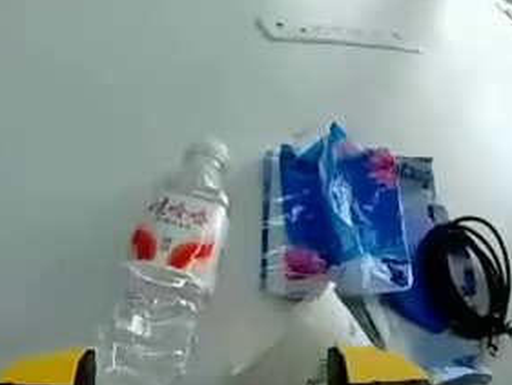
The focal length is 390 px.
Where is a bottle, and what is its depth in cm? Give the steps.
Location: (177, 239)
Edges: (131, 255), (214, 282)
Size in the image = sqrt((214 - 131)**2 + (282 - 255)**2) = 87 px
Physical size ~ 4.4 cm
Depth = focal length * physical size / size in the image = 390 * 4.4 / 87 = 19.7 cm
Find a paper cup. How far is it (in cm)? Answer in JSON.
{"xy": [286, 378], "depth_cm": 16.6}
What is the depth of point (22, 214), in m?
0.247
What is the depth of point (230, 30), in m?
0.445
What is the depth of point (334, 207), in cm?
25.1
